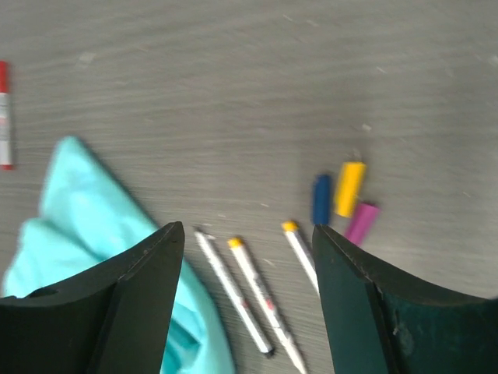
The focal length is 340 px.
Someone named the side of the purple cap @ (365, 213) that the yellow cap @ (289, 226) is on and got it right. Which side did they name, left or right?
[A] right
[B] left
[B]
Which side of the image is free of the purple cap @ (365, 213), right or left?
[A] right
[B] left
[B]
